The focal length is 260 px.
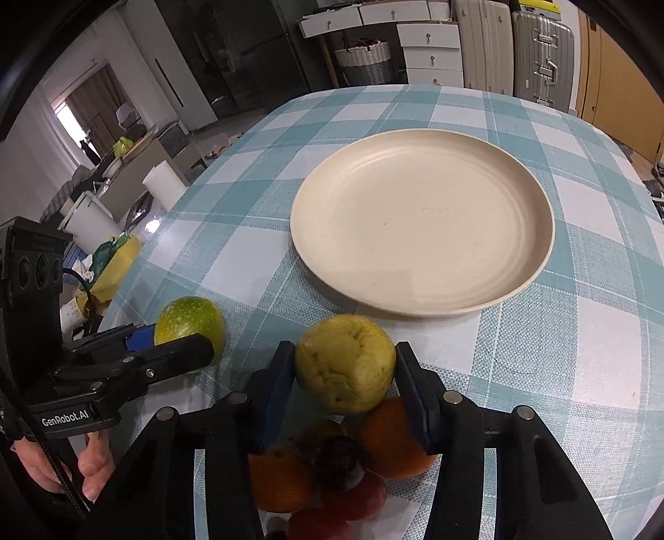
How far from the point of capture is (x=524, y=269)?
0.128 metres

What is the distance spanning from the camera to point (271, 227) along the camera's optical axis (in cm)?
22.7

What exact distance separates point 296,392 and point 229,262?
13.9cm

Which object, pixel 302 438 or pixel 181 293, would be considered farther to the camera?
pixel 181 293

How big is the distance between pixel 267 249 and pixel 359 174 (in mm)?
111

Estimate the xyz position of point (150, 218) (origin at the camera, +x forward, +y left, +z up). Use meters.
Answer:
(0.573, 0.574, 0.207)

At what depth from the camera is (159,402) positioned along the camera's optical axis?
161mm

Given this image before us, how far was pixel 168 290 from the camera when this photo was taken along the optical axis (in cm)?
22.7

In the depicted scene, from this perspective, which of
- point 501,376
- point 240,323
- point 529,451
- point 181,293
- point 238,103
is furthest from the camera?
point 238,103

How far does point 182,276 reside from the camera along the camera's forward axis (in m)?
0.231

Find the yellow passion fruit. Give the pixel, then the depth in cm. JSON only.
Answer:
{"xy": [344, 361], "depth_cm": 9.8}

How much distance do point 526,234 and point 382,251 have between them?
110 millimetres

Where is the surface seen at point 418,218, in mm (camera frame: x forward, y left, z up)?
(185, -56, 53)

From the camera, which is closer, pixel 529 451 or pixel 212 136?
pixel 529 451

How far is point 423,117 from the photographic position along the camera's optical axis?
281 millimetres

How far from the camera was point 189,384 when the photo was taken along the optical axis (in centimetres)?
16.4

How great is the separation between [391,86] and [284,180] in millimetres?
338

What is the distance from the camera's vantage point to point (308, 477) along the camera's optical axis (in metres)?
0.097
